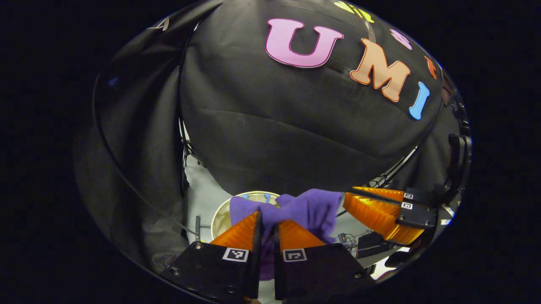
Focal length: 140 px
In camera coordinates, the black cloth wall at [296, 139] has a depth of 0.565 m.
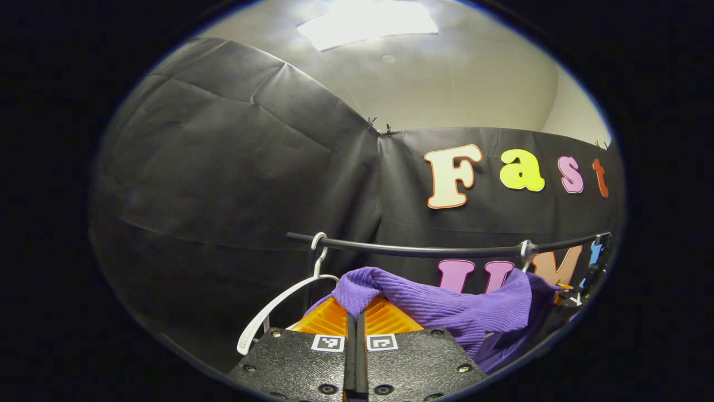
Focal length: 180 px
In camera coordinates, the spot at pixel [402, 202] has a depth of 0.795 m.
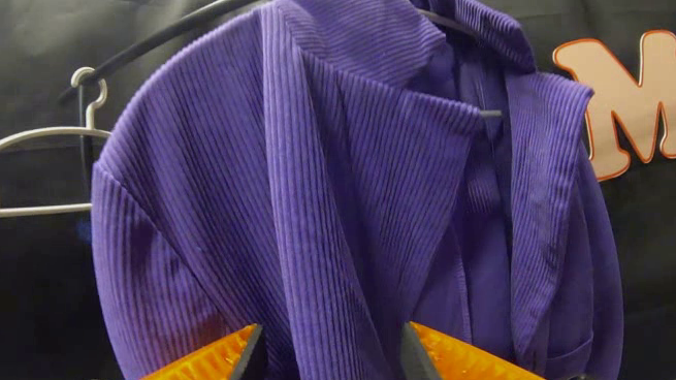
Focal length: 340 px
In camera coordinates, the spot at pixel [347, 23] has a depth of 0.155 m.
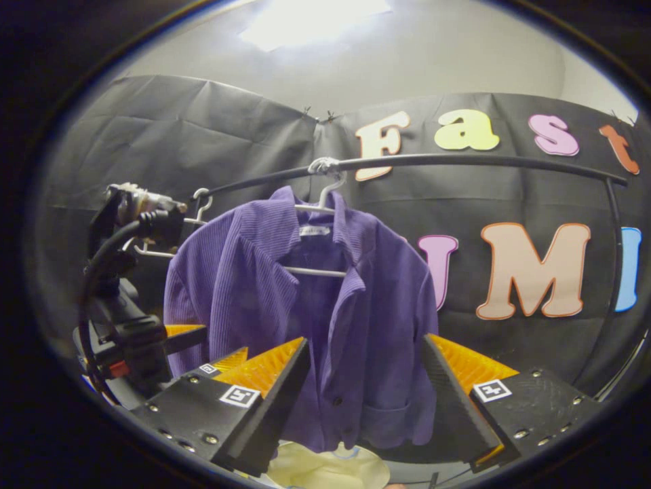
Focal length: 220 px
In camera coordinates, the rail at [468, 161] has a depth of 0.223 m.
